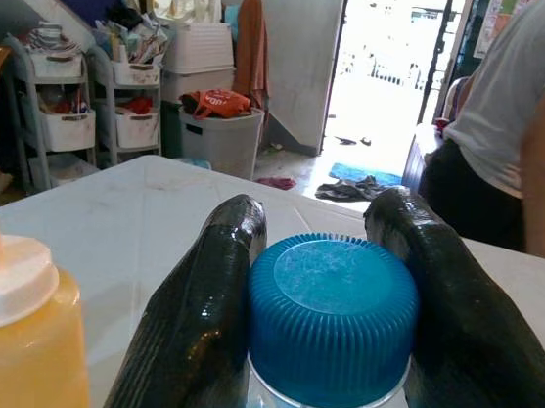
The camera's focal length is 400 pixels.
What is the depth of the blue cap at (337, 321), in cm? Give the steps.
Physical span ≈ 2.6 cm
Opposite edges: (251, 321), (415, 321)
Apparent span = 415 - 251 = 164 px
Depth = focal length · physical span / apparent span = 400 · 2.6 / 164 = 6.3 cm
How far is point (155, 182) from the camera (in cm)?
63.1
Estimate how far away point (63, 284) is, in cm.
16.0
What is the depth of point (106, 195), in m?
0.57
